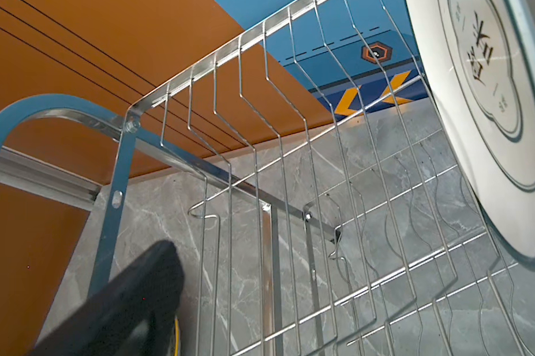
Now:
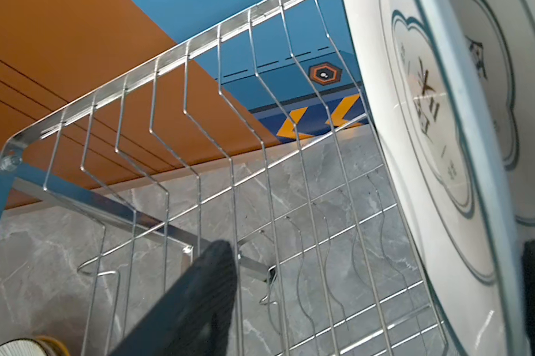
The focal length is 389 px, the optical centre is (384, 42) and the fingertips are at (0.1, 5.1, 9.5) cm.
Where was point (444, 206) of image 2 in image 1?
[493, 138]
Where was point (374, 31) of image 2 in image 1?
[430, 0]
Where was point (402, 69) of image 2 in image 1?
[455, 30]
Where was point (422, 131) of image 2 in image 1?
[474, 78]
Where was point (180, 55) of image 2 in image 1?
[258, 33]
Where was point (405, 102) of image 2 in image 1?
[458, 59]
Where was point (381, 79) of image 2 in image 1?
[436, 42]
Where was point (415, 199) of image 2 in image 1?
[465, 138]
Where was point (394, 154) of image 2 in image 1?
[446, 106]
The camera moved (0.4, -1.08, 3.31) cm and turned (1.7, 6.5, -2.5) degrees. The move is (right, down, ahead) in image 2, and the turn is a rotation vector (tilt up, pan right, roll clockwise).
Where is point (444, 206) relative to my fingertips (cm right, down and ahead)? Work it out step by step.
Same point in image 1: (493, 138)
Lens distortion: small
Without the rotation = (493, 138) rotated by (-1.7, -6.5, 2.5) degrees = (443, 152)
Disparity in y = 152 - 206 = -54 px
Pixels from centre = 152 - 42 = 110 px
Depth = (focal length · move down - pixels from centre · move ahead) / disparity = (389 · (-1.08) - 110 · 3.31) / (-54) = (-420.12 - 364.1) / (-54) = -784.22 / (-54) = 14.5 cm
Right of the camera ≈ 2.3 cm
Down from the camera ≈ 5.7 cm
From the fingertips = (right, down, depth) - fingertips = (2.3, 5.7, 14.5) - (0.1, 5.1, 9.5) = (2.2, 0.6, 5.0) cm
Between the fingers? no
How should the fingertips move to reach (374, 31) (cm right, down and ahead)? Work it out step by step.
Same point in image 1: (430, 0)
Lens distortion: small
Without the rotation = (430, 0) rotated by (-1.7, -6.5, 2.5) degrees = (387, 13)
Disparity in y = 13 - 31 = -18 px
Pixels from centre = 13 - 42 = -29 px
Depth = (focal length · move down - pixels from centre · move ahead) / disparity = (389 · (-1.08) - (-29) · 3.31) / (-18) = (-420.12 - (-95.99)) / (-18) = -324.13 / (-18) = 18.0 cm
Right of the camera = (x - centre x) · depth / focal length = (374 - 384) · 18.0 / 389 = -0.5 cm
Down from the camera = (y - centre y) · depth / focal length = (31 - 42) · 18.0 / 389 = -0.5 cm
From the fingertips = (right, down, depth) - fingertips = (-0.5, -0.5, 18.0) - (0.1, 5.1, 9.5) = (-0.6, -5.6, 8.5) cm
Between the fingers? no
